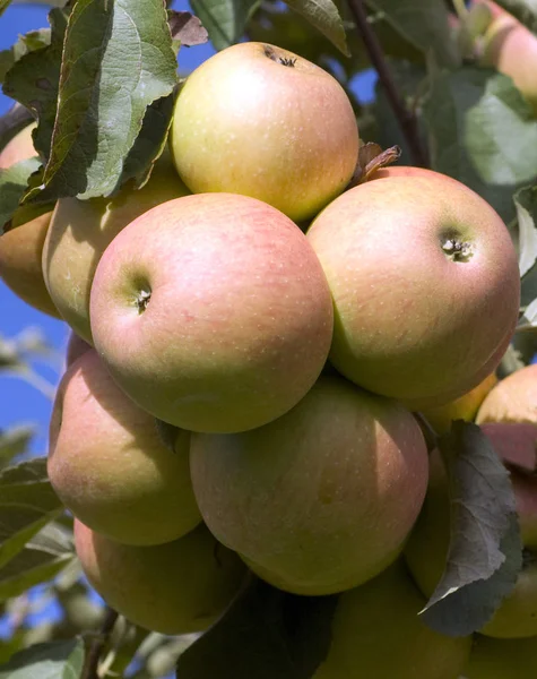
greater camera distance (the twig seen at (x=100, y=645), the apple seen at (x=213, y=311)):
the twig
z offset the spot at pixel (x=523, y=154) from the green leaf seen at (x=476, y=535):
19.5 cm
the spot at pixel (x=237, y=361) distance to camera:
45.0 cm
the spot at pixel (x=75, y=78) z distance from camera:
48.3 cm
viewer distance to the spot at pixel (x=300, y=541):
47.7 cm
